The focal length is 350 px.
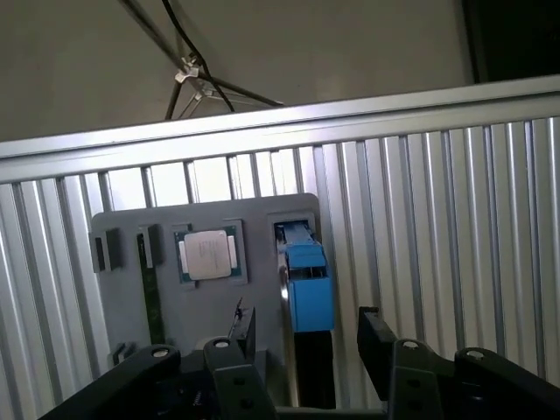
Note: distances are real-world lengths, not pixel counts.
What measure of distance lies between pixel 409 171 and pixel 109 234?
274 mm

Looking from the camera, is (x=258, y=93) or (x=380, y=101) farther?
(x=258, y=93)

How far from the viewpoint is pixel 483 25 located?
3.320ft

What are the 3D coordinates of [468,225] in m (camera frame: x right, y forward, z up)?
(0.179, 0.326, -0.010)

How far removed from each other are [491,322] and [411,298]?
0.271 ft

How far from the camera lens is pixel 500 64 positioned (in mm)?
1013

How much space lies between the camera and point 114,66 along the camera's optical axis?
3.593 ft

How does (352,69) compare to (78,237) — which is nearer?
(78,237)

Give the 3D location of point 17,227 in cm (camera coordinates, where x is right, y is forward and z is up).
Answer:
(-24.2, 31.6, -1.1)

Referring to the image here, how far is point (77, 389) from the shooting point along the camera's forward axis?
0.325 meters

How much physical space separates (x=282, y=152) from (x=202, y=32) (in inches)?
37.70

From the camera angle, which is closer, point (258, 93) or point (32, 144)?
point (32, 144)

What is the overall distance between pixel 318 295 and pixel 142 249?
0.604ft

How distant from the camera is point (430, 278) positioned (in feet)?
1.075

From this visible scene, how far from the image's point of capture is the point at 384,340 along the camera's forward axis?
0.121 meters

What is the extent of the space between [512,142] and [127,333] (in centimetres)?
40.1

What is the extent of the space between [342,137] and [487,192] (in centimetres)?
14.8

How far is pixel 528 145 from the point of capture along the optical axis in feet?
1.071

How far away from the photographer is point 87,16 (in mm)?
1087

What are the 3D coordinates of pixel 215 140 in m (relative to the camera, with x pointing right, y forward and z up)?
(-0.058, 0.315, 0.068)

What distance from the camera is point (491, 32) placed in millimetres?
1012
